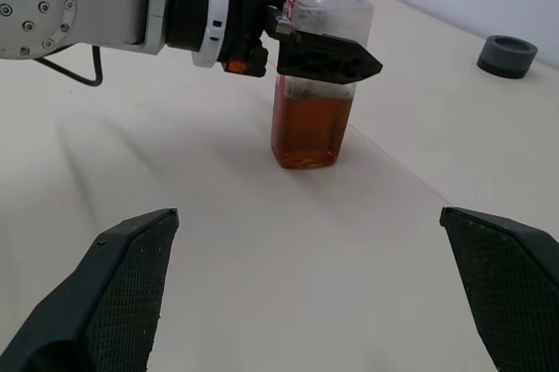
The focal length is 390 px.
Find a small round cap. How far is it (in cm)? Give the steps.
Pixel: (506, 56)
Endpoints: (483, 47), (529, 66)
Span in the image = √((529 - 483)² + (66 - 47)²) = 50 px
Actual span ≈ 6.4 cm
Distance = focal length × actual span / span in the image = 390 × 6.4 / 50 = 49.9 cm
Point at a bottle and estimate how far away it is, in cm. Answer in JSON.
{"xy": [312, 109], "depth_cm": 29.5}
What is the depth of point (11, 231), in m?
0.247
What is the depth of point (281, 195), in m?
0.295
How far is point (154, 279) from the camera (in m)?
0.085
